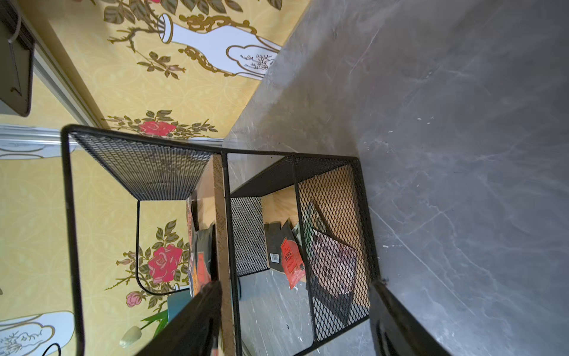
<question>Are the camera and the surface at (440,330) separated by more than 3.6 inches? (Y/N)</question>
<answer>Y.</answer>
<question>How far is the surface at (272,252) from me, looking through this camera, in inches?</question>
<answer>16 inches.</answer>
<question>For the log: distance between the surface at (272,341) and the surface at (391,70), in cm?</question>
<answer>55 centimeters.</answer>
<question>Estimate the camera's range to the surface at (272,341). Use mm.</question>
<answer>469 millimeters.</answer>
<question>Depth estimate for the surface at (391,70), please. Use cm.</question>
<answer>20 centimeters.</answer>
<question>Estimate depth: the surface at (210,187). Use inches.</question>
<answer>6 inches.</answer>
